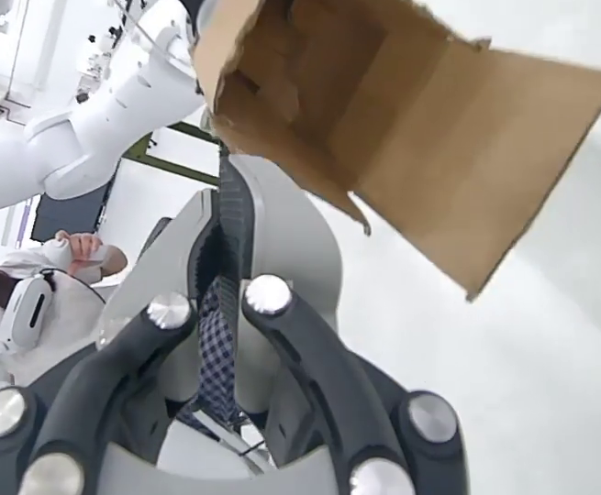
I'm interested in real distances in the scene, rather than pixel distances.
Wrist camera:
Input: Calculate the distance from pixel <45, 5> to pixel <379, 320>.
Output: approx 612.8 cm
Input: Is it pixel <379, 320> or pixel <9, 115> that's closer to the camera?
Output: It's pixel <379, 320>.
Input: Looking at this photo, what's the depth of pixel <375, 300>?
Output: The camera is 41.9 cm from pixel <375, 300>.
Input: Which has the lower depth value, pixel <22, 41> or pixel <169, 104>?
Output: Pixel <169, 104> is in front.
